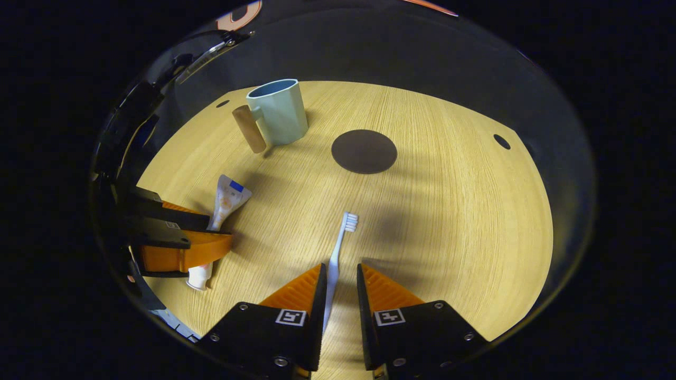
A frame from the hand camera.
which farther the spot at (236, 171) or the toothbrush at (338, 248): the spot at (236, 171)
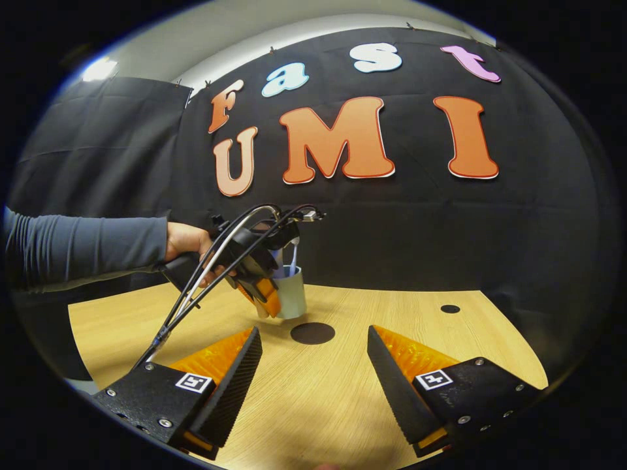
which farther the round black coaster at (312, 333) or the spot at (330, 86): the spot at (330, 86)
